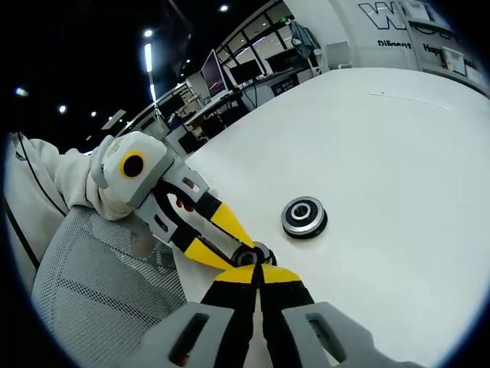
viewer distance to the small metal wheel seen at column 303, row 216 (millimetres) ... 137
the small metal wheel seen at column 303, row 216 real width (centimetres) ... 4
